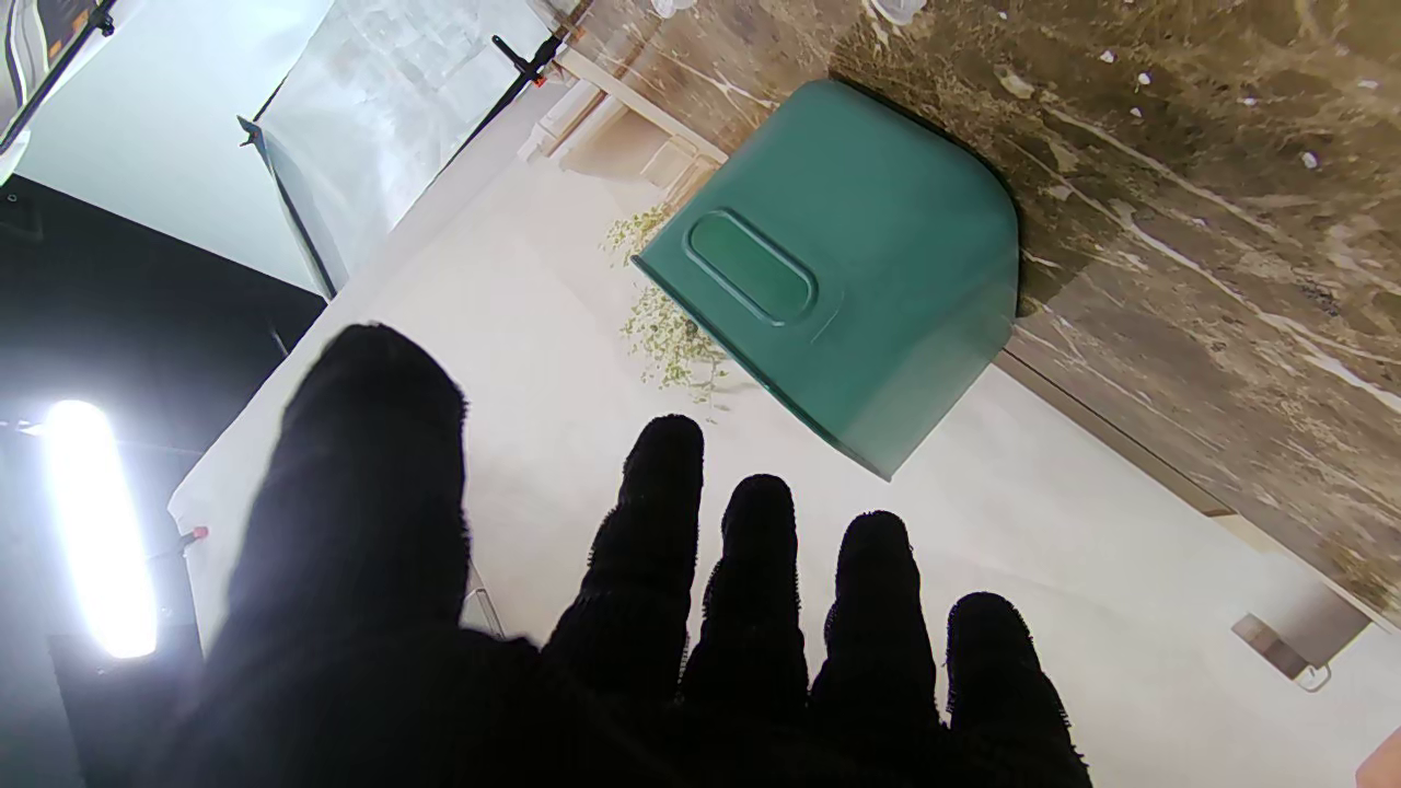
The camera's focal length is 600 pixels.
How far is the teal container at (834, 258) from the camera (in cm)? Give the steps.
Real size ≈ 14.3 cm
Opposite edges: (754, 376), (962, 151)
Size in pixels = √((962 - 754)² + (376 - 151)²) = 306 px
Distance from the camera = focal length · real size / size in pixels = 600 · 14.3 / 306 = 28.0 cm
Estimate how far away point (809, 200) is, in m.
0.292
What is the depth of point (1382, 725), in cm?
40.0
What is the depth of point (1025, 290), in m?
0.372
